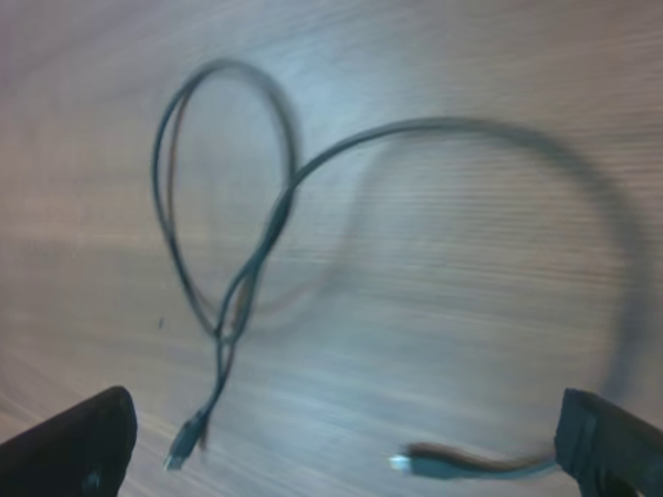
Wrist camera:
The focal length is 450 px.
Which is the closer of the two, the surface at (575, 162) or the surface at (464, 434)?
The surface at (575, 162).
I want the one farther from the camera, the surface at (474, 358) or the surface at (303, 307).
The surface at (303, 307).
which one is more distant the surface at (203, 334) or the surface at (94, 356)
The surface at (94, 356).
